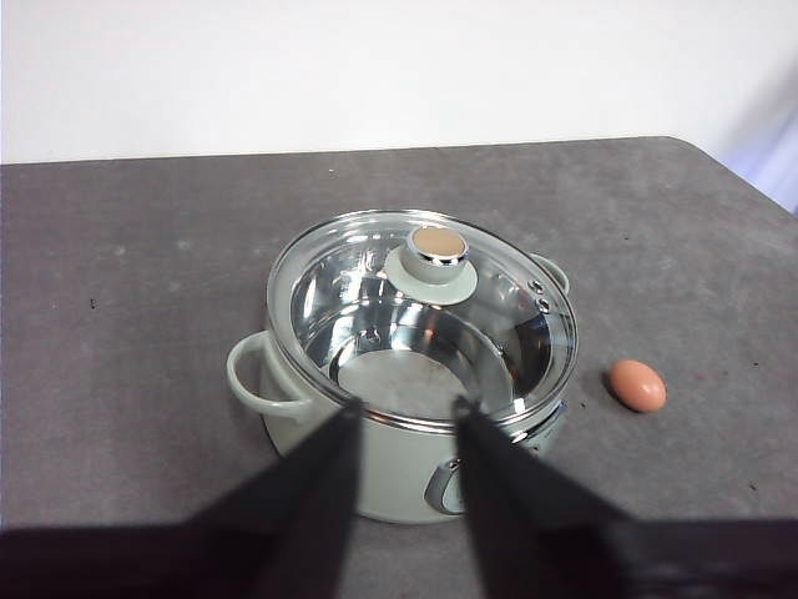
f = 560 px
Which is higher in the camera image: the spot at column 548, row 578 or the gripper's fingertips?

the gripper's fingertips

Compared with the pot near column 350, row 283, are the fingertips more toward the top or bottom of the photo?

bottom

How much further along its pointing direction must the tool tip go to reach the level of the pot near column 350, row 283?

approximately 14 inches

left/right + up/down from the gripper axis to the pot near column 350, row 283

left by 2 inches, then down by 3 inches

